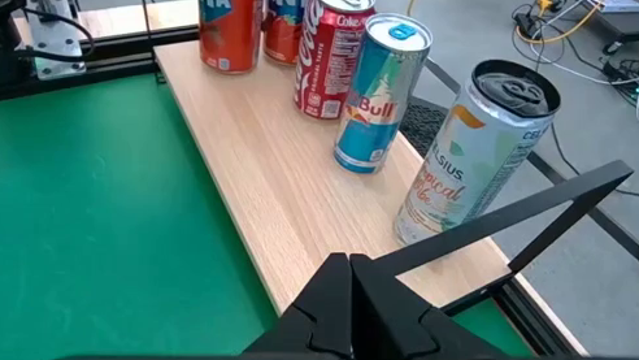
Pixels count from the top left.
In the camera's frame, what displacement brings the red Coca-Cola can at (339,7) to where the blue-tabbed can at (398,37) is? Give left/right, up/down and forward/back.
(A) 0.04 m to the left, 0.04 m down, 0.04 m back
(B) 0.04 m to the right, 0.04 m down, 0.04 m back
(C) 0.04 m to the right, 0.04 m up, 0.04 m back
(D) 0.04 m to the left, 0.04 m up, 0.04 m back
(B)

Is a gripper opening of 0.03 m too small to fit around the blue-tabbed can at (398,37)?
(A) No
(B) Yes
(B)

